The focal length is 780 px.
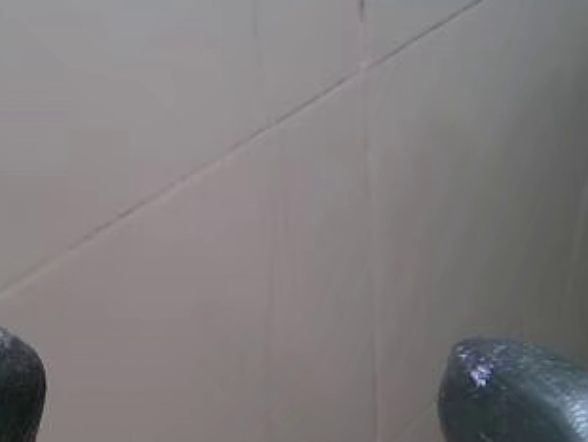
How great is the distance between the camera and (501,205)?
0.426 meters

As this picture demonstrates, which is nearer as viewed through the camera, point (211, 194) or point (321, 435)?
point (211, 194)

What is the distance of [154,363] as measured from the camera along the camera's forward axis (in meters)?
0.284

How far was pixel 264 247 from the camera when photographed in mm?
304

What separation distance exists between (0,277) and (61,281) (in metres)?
0.022

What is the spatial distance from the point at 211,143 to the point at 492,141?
0.590 ft

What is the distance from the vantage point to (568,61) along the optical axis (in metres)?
0.411

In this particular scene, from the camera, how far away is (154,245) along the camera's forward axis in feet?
0.855

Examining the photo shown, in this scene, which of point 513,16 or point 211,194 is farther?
point 513,16

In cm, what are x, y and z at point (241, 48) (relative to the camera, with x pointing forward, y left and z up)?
(25.5, 1.8, 5.6)

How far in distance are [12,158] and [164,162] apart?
5.4cm

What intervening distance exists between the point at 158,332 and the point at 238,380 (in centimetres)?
6.1

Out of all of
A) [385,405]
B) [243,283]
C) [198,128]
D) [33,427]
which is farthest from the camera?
[385,405]

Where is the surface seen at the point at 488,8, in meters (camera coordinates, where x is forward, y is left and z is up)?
(0.345, -0.081, 0.089)

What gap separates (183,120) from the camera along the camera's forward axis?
0.249m

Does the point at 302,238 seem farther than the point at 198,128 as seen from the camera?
Yes

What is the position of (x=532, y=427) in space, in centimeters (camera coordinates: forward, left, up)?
(7.9, -2.4, -2.1)

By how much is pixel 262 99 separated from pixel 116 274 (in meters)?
0.079

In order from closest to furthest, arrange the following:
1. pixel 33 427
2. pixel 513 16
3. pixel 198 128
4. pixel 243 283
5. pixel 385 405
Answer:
pixel 33 427 < pixel 198 128 < pixel 243 283 < pixel 513 16 < pixel 385 405

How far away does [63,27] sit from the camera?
0.679 feet

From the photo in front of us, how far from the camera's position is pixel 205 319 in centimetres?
29.6

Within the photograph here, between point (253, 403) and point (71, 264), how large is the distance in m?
0.134

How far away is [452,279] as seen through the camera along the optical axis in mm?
423
